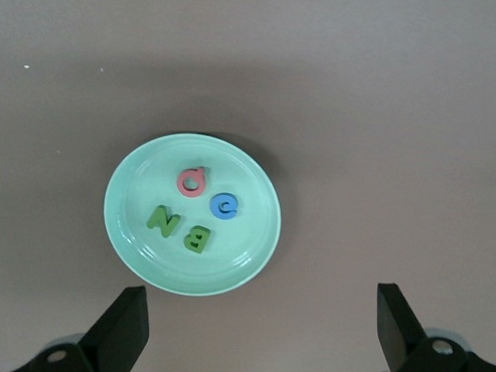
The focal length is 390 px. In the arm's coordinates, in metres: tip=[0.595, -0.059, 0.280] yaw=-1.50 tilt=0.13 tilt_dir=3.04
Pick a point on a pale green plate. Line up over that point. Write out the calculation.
Pale green plate: pixel (241, 242)
Spot straight below the gripper: (281, 140)
Error right in the picture: about -0.049 m
Error up in the picture: about -0.123 m
Picture right, in the arm's axes = (cos(yaw), sin(yaw)) = (cos(-1.50), sin(-1.50)) = (0.071, -0.997)
Picture up, in the arm's axes = (-sin(yaw), cos(yaw)) = (0.997, 0.071)
Move = error right * picture right + error up * picture up = -0.049 * (0.071, -0.997) + (-0.123) * (0.997, 0.071) = (-0.126, 0.040) m
Goal = tip + move = (0.595, -0.059) + (-0.126, 0.040) = (0.469, -0.019) m
Length of the move = sqrt((-0.126)^2 + 0.040^2) = 0.132 m
Lined up before moving (within 0.02 m)? 0.132 >= 0.02, so no
